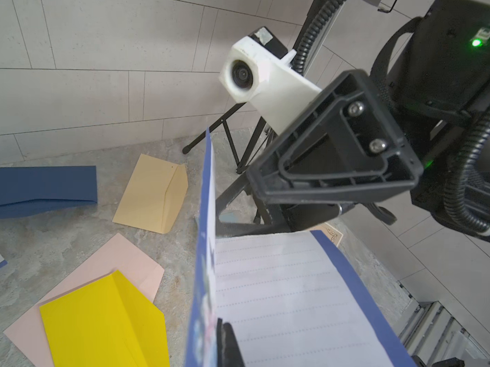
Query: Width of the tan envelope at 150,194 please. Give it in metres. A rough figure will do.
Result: 0.14
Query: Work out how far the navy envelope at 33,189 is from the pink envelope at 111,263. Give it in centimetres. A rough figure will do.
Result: 22
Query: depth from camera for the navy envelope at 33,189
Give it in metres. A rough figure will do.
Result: 0.48
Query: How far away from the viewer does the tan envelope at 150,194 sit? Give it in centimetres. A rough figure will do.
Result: 56
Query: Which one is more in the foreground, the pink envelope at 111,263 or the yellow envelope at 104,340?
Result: yellow envelope
